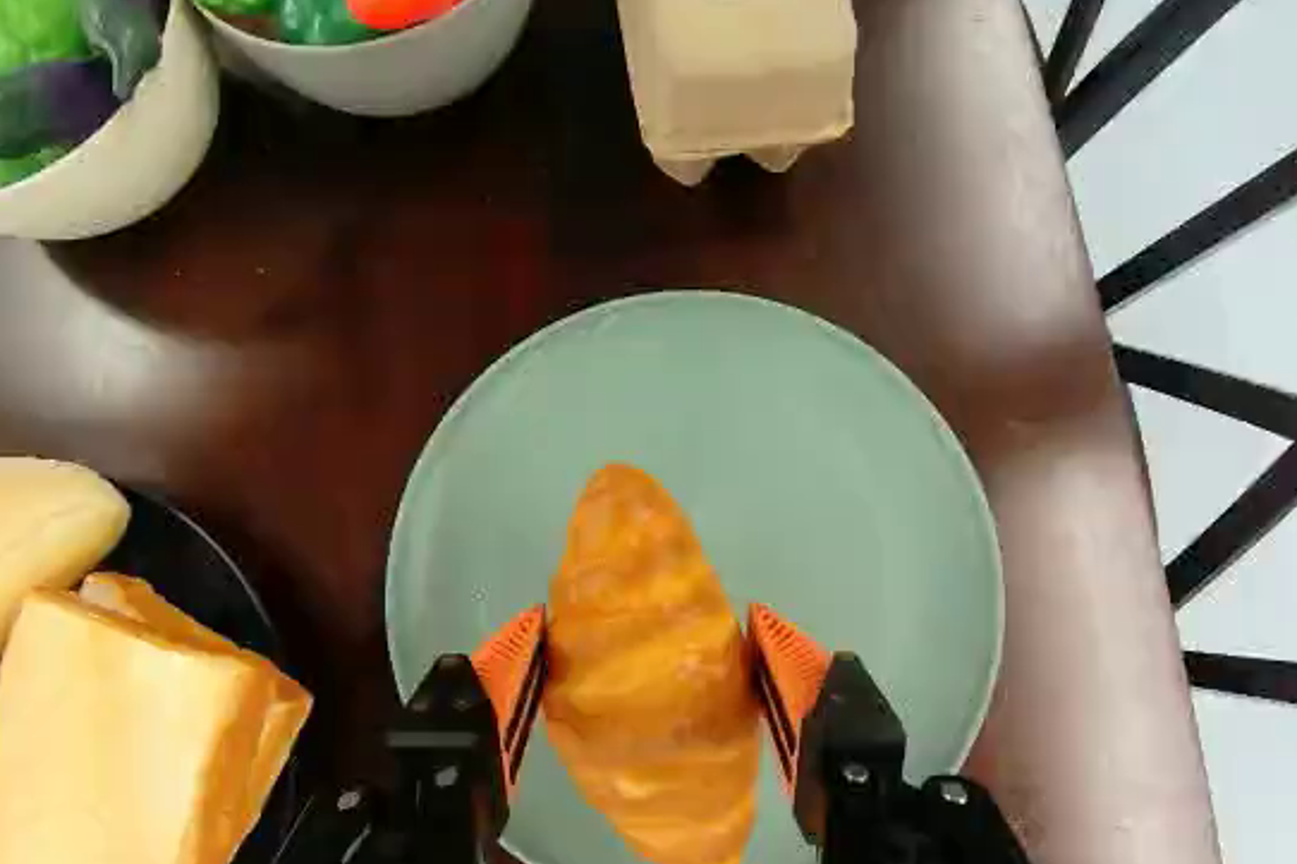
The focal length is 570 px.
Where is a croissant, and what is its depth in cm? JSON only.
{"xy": [644, 719], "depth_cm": 15.5}
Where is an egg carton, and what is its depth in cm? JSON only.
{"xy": [738, 34], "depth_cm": 22.1}
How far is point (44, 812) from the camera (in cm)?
20.0
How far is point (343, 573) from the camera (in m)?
0.258
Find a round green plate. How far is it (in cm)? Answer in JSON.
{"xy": [867, 515], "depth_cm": 25.0}
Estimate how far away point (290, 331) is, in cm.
27.5
